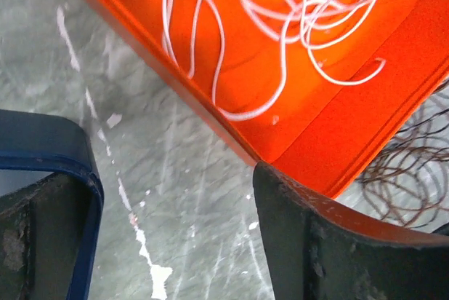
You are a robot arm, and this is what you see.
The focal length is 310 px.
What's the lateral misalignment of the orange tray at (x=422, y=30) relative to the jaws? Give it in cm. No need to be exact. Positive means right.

+17

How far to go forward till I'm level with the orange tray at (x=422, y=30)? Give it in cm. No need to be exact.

11

